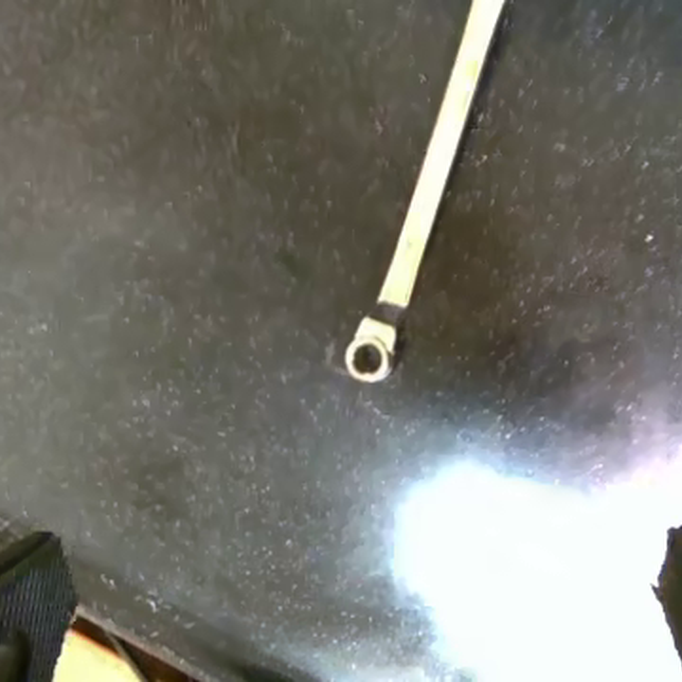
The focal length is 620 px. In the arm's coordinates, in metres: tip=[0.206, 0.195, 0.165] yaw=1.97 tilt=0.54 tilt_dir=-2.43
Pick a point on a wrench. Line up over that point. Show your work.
Wrench: at (425, 190)
Spot straight below the gripper: (447, 447)
Gap right in the picture ≈ -0.010 m
Gap up in the picture ≈ 0.106 m
Picture right, in the arm's axes = (cos(yaw), sin(yaw)) = (cos(1.97), sin(1.97)) = (-0.389, 0.921)
Picture up, in the arm's axes = (-sin(yaw), cos(yaw)) = (-0.921, -0.389)
Move = gap right × picture right + gap up × picture up = -0.010 × (-0.389, 0.921) + 0.106 × (-0.921, -0.389) = (-0.094, -0.050) m
New position = tip + move = (0.206, 0.195) + (-0.094, -0.050) = (0.112, 0.145) m
Distance to move = √((-0.094)² + (-0.050)²) = 0.106 m
Lined up before moving (within 0.02 m)? 0.106 ≥ 0.02, so no
